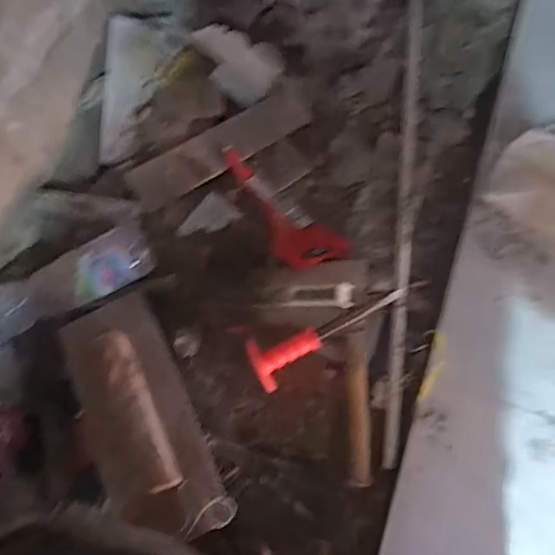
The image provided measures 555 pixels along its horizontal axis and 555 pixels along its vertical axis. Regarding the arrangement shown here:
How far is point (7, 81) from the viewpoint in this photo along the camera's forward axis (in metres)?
0.67

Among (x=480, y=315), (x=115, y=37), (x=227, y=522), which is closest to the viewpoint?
(x=227, y=522)

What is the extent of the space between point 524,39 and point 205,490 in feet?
3.51

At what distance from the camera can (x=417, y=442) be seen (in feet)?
2.09

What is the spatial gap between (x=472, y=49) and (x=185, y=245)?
631 mm

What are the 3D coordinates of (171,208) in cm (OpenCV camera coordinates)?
(-18.1, -11.8, 78.1)

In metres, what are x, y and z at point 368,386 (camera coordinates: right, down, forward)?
(0.133, 0.159, 0.680)

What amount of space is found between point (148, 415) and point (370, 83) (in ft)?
2.32

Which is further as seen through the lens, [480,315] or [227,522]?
[480,315]

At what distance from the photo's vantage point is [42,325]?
0.72m

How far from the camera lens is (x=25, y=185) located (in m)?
0.78

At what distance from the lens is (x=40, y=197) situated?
0.82 metres

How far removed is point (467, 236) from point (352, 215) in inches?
7.29

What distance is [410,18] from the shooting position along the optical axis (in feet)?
2.81

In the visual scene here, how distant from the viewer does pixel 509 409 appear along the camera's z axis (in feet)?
2.13

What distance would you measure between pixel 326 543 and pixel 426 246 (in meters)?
0.46

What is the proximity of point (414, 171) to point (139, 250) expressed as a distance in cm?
46.7

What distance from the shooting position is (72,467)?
64.7 cm

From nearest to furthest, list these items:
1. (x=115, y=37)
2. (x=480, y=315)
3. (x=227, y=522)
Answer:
1. (x=227, y=522)
2. (x=480, y=315)
3. (x=115, y=37)

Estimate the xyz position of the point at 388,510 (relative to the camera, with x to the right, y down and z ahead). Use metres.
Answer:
(0.146, 0.307, 0.618)

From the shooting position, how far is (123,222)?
792 millimetres

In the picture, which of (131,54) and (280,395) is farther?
(131,54)
